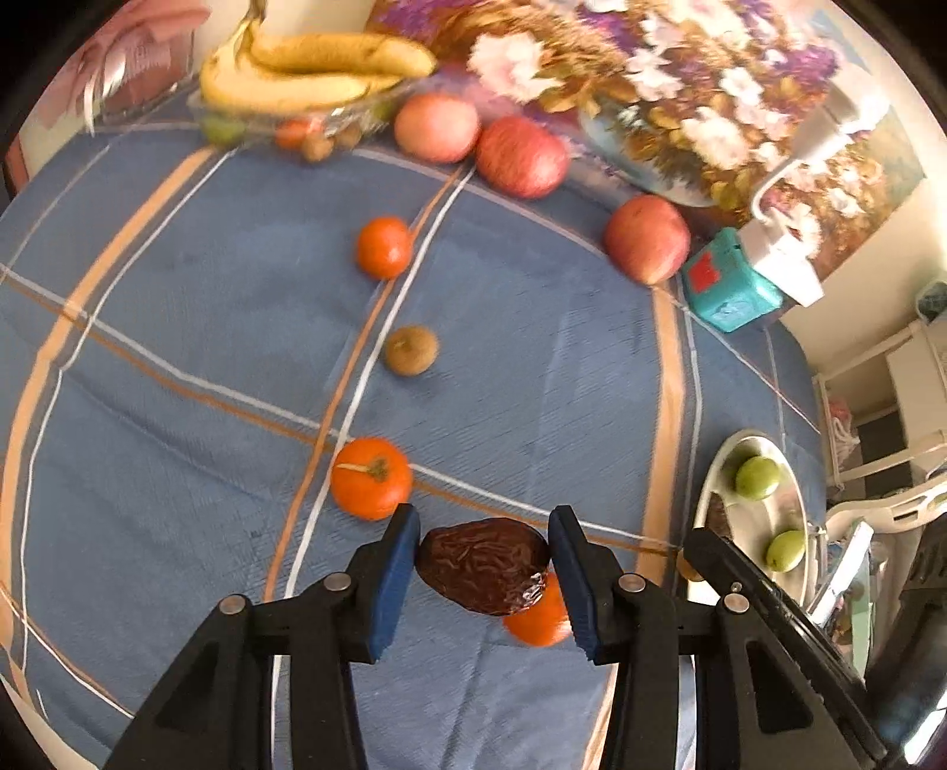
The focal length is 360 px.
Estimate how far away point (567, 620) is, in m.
0.150
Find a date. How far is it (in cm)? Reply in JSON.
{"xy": [482, 563], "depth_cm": 10.4}
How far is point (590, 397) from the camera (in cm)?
22.5
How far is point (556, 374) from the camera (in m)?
0.221
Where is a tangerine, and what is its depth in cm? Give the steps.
Position in the image: (371, 485)
Edge pixels: (329, 479), (413, 479)
Apparent size = 413 - 329 = 84 px
Actual size: about 3.6 cm
Distance = focal length * actual size / apparent size = 360 * 3.6 / 84 = 15.4 cm
